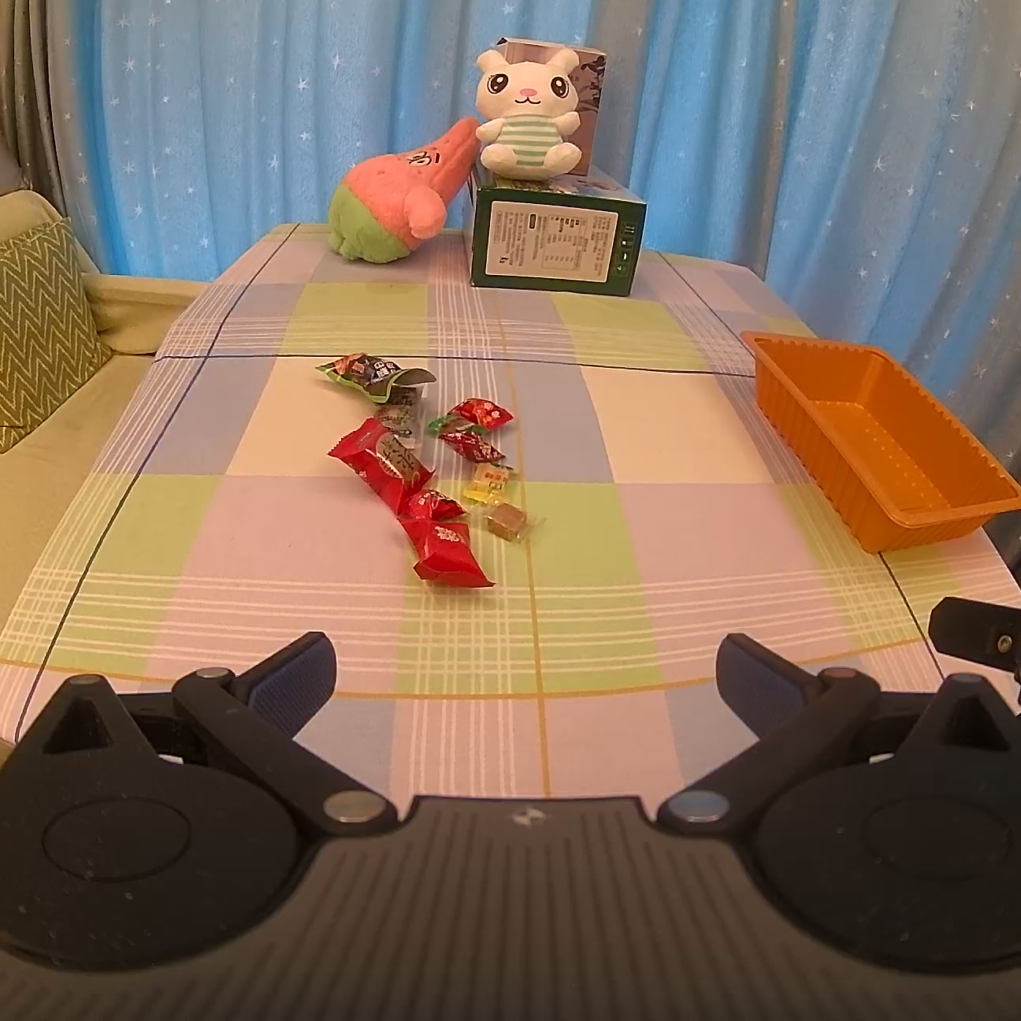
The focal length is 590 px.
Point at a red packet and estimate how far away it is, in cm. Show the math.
Position in the image: (369, 450)
Edges: (350, 433), (415, 493)
Span in pixels = √((415 - 350)² + (493 - 433)²) = 88 px
Actual span ≈ 6.1 cm
Depth = focal length × actual span / span in pixels = 590 × 6.1 / 88 = 40.9 cm
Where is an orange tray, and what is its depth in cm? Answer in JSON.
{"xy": [890, 457], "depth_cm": 52.9}
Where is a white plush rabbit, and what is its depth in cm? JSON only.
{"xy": [527, 102], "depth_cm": 57.7}
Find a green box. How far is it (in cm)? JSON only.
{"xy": [571, 233], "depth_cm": 65.1}
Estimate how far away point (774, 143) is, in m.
0.760
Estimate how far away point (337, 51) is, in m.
0.769
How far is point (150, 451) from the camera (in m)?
0.404
